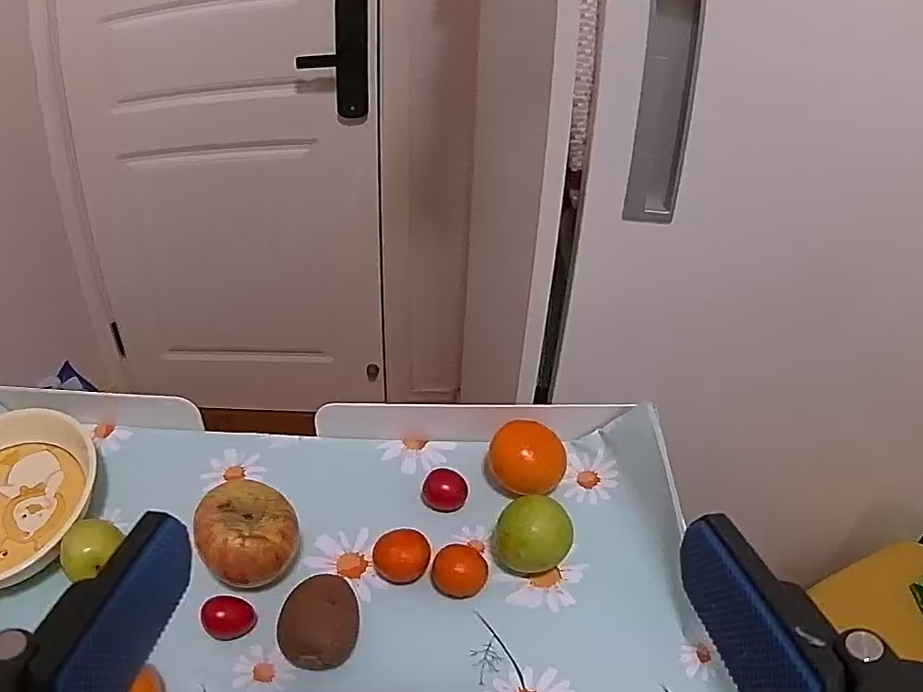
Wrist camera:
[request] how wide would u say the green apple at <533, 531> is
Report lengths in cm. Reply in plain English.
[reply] Approximately 5.5 cm.
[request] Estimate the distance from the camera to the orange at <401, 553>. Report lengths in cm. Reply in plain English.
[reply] 35.9 cm or so.
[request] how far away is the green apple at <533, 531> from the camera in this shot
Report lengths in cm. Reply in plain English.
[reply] Maybe 35.7 cm.
